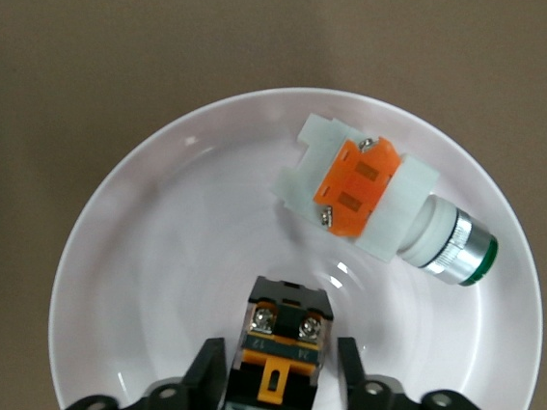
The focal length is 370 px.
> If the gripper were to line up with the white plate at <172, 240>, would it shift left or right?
Left
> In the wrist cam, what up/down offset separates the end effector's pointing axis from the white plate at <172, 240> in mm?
Up by 53 mm
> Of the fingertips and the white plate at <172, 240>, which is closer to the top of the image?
The white plate at <172, 240>
